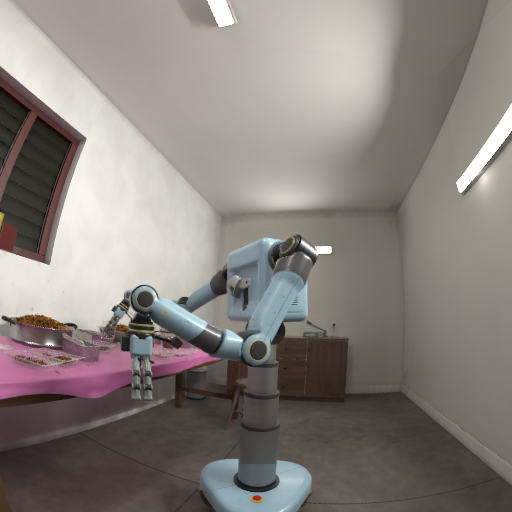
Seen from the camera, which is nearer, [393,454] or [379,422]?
[393,454]

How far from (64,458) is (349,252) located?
3.826m

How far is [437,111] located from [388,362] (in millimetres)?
3035

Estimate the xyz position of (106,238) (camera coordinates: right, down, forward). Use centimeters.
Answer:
(-117.2, -13.7, 185.2)

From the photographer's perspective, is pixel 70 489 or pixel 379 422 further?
pixel 379 422

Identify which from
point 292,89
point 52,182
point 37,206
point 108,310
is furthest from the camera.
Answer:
point 108,310

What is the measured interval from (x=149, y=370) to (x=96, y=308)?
154.6cm

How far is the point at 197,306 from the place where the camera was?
4.279 feet

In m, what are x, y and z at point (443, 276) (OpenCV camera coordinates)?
(1.743, 0.191, 2.037)

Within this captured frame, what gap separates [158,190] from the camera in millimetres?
2544

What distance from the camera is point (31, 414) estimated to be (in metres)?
0.998

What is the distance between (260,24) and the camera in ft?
3.797

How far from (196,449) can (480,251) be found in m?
2.440

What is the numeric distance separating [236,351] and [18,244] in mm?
1545

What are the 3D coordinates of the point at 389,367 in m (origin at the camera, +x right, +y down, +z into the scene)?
(1.807, 1.509, 3.062)

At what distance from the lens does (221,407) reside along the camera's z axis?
8.274 ft

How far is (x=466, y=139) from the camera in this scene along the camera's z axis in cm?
139.7

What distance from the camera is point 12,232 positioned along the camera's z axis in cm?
105.3

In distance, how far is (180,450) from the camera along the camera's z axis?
1.448m

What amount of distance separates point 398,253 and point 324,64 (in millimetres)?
2827

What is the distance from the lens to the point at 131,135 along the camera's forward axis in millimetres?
2060

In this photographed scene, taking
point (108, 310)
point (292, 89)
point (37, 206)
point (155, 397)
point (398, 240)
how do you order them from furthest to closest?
point (398, 240) → point (155, 397) → point (108, 310) → point (292, 89) → point (37, 206)
